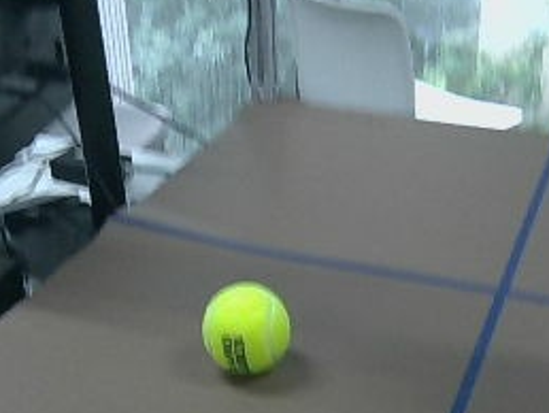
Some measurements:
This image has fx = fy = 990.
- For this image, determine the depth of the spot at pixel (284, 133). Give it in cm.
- 122.4 centimetres
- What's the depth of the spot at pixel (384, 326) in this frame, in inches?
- 32.7 inches
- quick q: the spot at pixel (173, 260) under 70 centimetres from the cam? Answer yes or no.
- No
